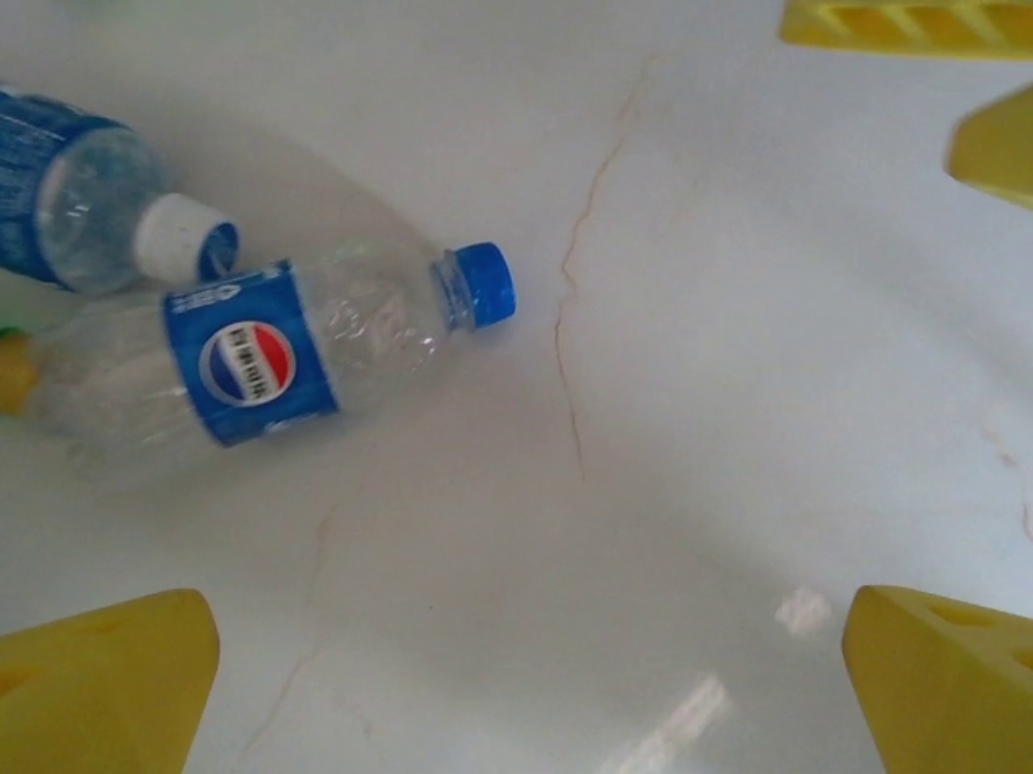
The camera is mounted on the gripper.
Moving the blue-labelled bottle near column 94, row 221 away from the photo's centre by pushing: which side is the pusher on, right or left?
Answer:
right
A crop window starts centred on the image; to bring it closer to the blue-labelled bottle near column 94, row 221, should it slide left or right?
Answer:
left
